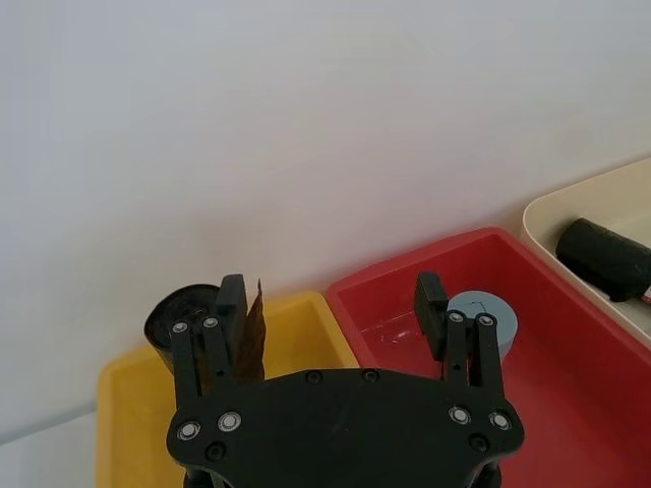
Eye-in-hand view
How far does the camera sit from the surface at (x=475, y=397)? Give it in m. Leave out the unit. 0.102
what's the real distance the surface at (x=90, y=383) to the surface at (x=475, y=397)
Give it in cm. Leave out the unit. 33.3
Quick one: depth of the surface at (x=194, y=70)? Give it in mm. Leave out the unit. 229
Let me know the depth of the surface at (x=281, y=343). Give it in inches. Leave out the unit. 13.9
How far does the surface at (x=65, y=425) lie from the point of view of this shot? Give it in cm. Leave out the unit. 33.9
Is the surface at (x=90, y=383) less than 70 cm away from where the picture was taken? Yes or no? Yes
